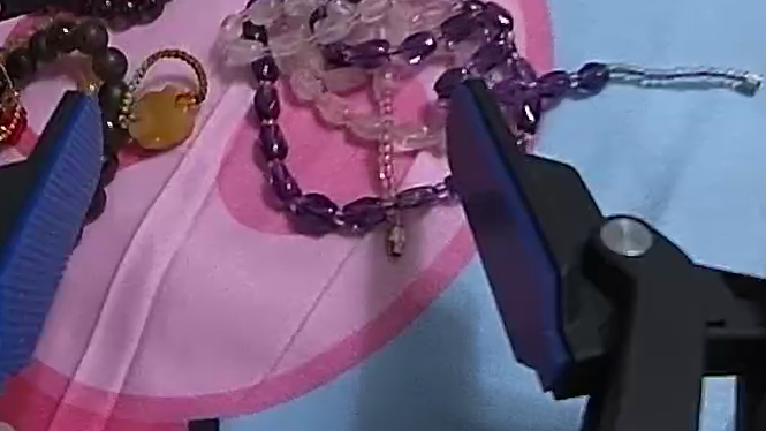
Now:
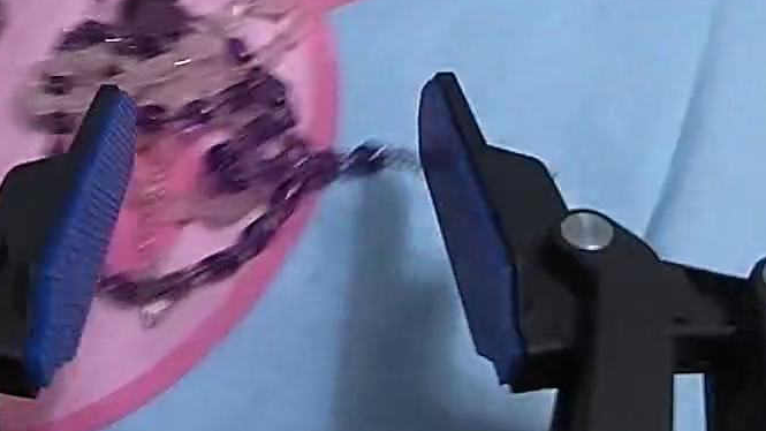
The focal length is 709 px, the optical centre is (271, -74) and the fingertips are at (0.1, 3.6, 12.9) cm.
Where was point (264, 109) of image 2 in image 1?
[490, 38]
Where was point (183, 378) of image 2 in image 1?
[422, 314]
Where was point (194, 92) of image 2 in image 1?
[411, 27]
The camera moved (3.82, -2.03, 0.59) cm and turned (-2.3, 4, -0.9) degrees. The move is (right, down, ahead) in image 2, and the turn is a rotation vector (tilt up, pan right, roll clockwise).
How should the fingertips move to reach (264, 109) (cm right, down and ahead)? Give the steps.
In image 1: (490, 38)
Lens distortion: small
Without the rotation = (490, 38) rotated by (2.3, -4, 0.9) degrees = (434, 10)
Shift in x = 434 - 264 = 170 px
Pixels from centre = 434 - 271 = 163 px
Depth = (focal length × move right - pixels from centre × move ahead) / shift = (709 × 3.82 - 163 × 0.59) / 170 = (2708.38 - 96.17) / 170 = 2612.21 / 170 = 15.4 cm
Right of the camera = (x - centre x) × depth / focal length = (264 - 271) × 15.4 / 709 = -0.2 cm
Down from the camera = (y - centre y) × depth / focal length = (109 - (-74)) × 15.4 / 709 = 4.0 cm
Offset = (right, down, depth) - fingertips = (-0.2, 4.0, 15.4) - (0.1, 3.6, 12.9) = (-0.3, 0.4, 2.5) cm
Is that point where the fingertips would close? no
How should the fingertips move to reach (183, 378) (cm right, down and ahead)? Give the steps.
In image 1: (422, 314)
Lens distortion: too large to triangulate
Estimated depth ≈ 11.7 cm
Right of the camera ≈ -1.7 cm
Down from the camera ≈ 8.8 cm
Offset = (right, down, depth) - fingertips = (-1.7, 8.8, 11.7) - (0.1, 3.6, 12.9) = (-1.8, 5.2, -1.2) cm
Is that point where the fingertips would close? no
